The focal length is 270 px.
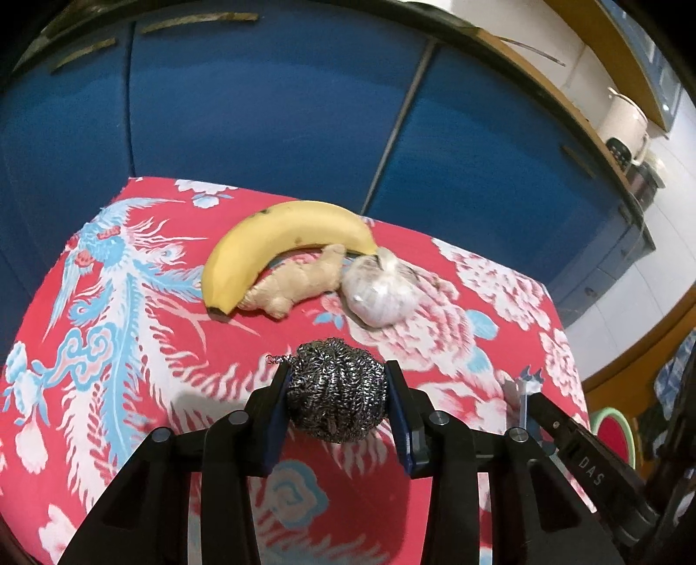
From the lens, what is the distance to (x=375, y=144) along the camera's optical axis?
0.325 meters

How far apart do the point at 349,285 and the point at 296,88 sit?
26.2 cm

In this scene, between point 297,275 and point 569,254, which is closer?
point 297,275

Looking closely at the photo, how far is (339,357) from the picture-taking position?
10.1cm

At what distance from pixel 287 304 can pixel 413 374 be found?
0.095 meters

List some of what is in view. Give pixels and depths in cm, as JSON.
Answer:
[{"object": "desk", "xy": [130, 347], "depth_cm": 12.7}, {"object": "ginger root", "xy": [301, 282], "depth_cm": 17.0}, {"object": "garlic bulb", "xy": [382, 291], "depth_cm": 16.7}, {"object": "steel scourer", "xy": [337, 388], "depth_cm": 9.3}, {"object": "banana", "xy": [277, 244], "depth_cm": 18.3}]

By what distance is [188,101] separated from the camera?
0.229 m

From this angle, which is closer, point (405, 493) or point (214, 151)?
point (405, 493)

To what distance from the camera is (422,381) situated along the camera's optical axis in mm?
170

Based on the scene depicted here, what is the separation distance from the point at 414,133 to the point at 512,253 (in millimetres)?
386

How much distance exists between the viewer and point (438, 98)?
0.268 metres

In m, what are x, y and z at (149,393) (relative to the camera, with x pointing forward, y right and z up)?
(0.116, -0.109, -0.055)

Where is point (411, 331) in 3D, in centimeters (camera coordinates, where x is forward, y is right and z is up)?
(19.5, 5.1, -2.6)

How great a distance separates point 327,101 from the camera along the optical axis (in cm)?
26.9

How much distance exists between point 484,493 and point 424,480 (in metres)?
0.050

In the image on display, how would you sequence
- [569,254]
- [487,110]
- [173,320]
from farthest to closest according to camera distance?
[569,254] > [487,110] > [173,320]

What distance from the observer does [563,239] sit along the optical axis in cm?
49.8

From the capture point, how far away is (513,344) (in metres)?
0.219
